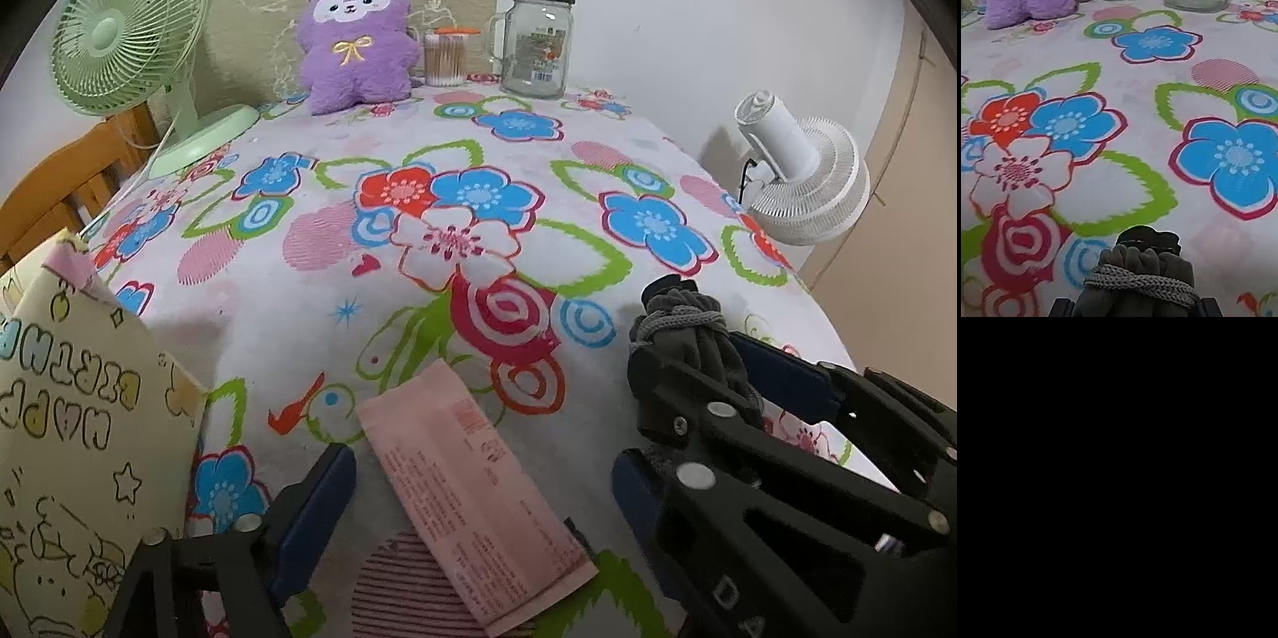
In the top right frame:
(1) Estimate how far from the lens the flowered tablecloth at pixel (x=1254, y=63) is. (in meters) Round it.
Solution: around 0.29 m
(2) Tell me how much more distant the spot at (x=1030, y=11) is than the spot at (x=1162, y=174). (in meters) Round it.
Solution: around 0.22 m
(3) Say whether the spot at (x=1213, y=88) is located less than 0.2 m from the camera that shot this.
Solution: no
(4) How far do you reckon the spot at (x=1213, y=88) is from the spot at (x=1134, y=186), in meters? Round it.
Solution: around 0.12 m
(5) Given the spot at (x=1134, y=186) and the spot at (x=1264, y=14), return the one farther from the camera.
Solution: the spot at (x=1264, y=14)
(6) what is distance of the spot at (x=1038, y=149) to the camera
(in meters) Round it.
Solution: around 0.23 m
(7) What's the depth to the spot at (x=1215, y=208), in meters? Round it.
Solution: around 0.18 m
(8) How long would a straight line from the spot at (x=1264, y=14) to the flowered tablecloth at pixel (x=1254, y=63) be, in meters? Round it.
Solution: around 0.15 m
